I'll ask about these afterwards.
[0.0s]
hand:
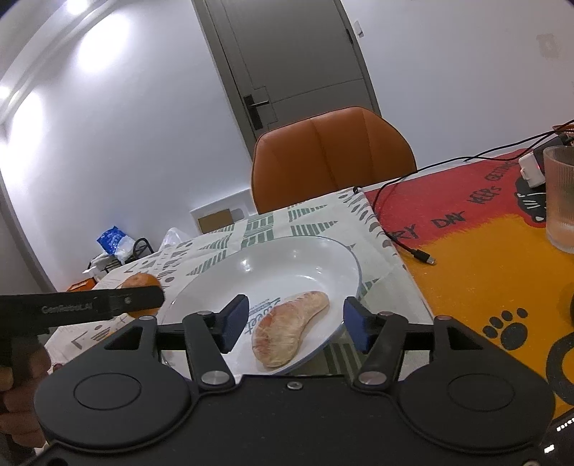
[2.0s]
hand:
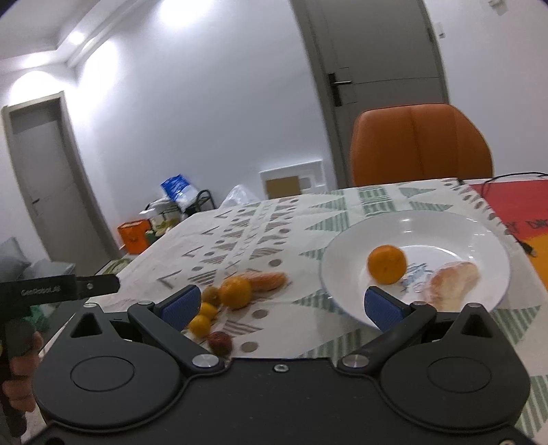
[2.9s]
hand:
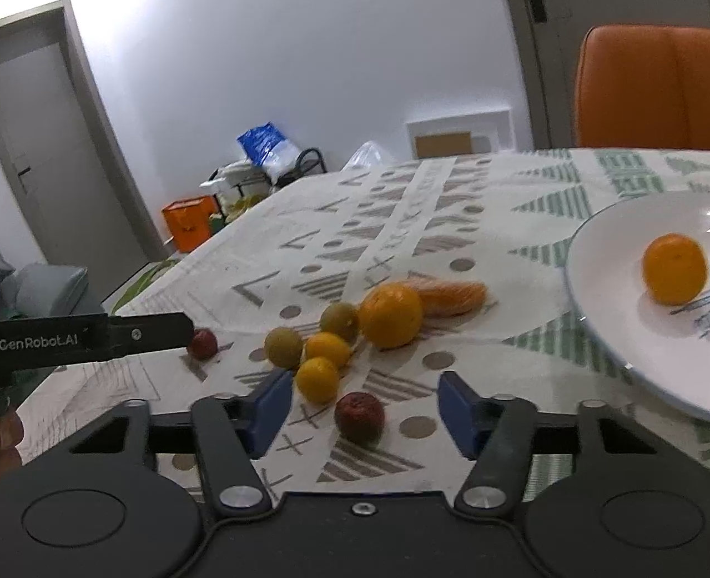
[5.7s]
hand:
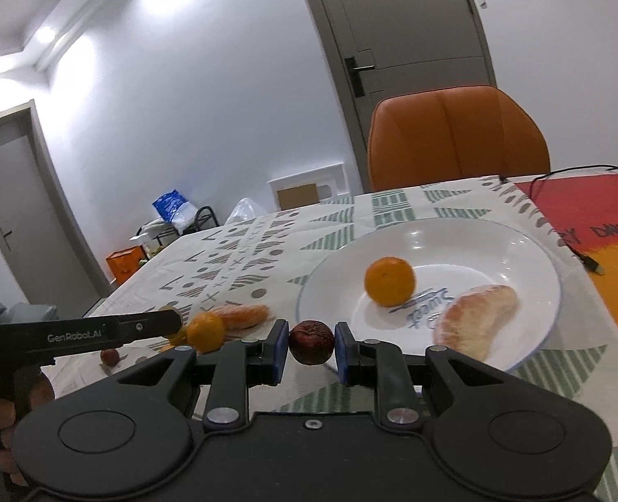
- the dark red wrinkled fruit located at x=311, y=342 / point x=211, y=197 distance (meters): 2.022
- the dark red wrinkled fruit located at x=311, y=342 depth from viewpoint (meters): 0.119
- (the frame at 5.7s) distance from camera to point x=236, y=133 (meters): 1.738
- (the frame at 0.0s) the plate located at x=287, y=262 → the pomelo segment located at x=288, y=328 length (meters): 0.107
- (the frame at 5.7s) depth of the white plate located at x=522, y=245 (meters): 0.216
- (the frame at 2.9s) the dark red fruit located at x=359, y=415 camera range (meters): 0.195
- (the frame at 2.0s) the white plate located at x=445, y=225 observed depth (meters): 0.276
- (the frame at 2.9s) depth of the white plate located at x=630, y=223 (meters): 0.231
